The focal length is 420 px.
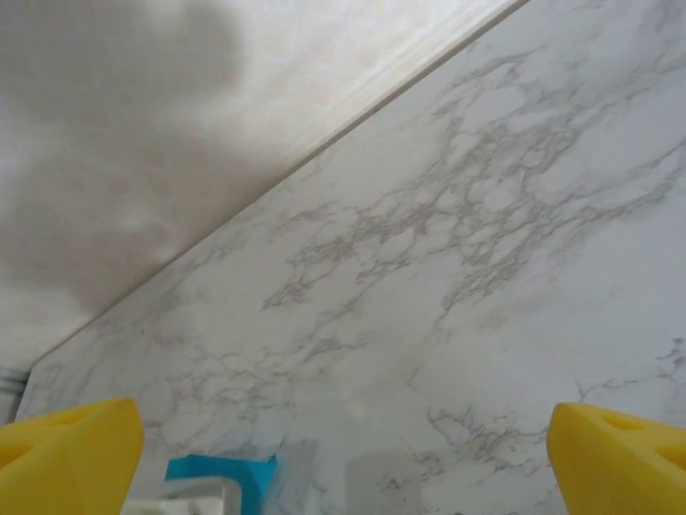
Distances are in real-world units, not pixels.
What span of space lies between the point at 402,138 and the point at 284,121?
0.141m

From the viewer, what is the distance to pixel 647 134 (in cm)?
27.9

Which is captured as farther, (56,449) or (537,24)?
(537,24)

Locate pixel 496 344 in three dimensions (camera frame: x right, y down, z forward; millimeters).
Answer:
(101, 55, 275)

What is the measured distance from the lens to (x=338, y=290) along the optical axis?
1.253 feet

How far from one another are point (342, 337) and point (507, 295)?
0.137 m

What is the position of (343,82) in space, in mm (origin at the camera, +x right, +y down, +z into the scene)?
(1, -193, 454)

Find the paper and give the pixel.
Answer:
(214, 470)

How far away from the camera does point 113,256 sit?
0.583m

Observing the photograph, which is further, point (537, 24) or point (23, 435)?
point (537, 24)

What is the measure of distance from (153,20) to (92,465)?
41.2 centimetres

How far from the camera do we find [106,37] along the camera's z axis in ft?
1.247

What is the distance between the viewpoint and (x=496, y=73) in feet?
1.279

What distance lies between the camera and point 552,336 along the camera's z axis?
25.6 cm

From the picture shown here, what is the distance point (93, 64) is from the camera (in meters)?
0.395

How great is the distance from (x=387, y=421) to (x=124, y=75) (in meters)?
0.397

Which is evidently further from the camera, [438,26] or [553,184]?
[438,26]

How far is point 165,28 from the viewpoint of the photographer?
1.259 feet
